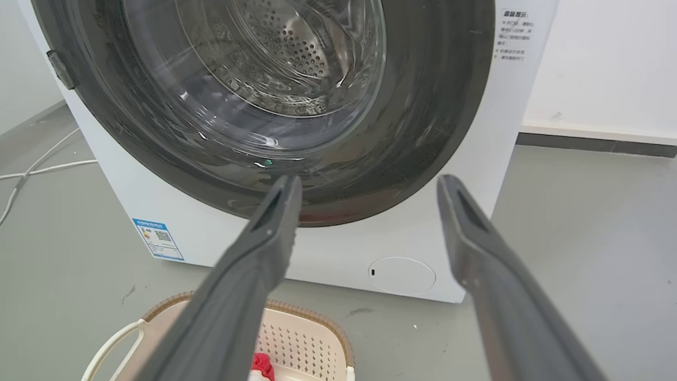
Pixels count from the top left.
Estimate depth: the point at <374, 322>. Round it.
It's roughly 0.65 m from the lens.
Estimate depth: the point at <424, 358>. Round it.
It's roughly 0.59 m from the lens.
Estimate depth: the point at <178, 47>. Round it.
It's roughly 0.45 m from the lens.
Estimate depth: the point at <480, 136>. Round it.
It's roughly 0.40 m from the lens.
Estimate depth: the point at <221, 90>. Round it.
It's roughly 0.49 m from the lens.
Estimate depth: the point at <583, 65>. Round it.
It's roughly 0.88 m from the lens.
